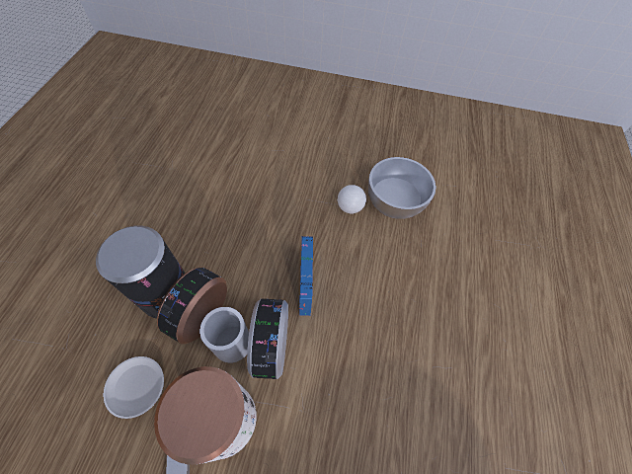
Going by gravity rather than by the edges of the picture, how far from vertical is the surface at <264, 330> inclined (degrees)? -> 85 deg
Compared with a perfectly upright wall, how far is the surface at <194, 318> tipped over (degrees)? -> 0 deg
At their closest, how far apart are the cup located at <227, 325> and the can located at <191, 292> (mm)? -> 11 mm
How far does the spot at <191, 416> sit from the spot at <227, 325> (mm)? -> 143 mm
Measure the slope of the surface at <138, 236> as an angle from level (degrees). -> 0 deg
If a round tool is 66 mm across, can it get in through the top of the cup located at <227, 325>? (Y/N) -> N
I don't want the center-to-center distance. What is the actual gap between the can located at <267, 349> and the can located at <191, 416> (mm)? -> 13 mm
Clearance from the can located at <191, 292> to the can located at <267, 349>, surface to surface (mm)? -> 47 mm
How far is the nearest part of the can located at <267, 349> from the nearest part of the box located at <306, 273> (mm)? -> 14 mm
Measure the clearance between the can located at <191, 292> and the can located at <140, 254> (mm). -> 6 mm
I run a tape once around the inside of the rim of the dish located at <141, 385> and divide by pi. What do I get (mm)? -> 61 mm
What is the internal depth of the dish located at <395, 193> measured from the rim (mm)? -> 36 mm
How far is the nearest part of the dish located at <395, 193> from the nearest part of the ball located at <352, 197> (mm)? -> 7 mm
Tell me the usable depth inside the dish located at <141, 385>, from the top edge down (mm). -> 8 mm
